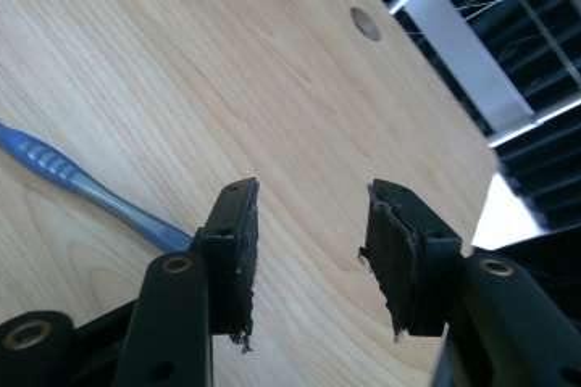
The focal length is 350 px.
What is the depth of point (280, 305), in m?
0.201
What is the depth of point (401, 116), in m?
0.367
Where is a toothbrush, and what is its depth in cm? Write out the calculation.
Pixel: (28, 149)
Opposite edges: (55, 182), (69, 160)
Apparent span = √((69 − 55)² + (182 − 160)²) = 26 px
True span ≈ 1.1 cm
Depth = focal length × true span ÷ apparent span = 350 × 1.1 ÷ 26 = 14.8 cm
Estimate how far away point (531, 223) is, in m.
2.027
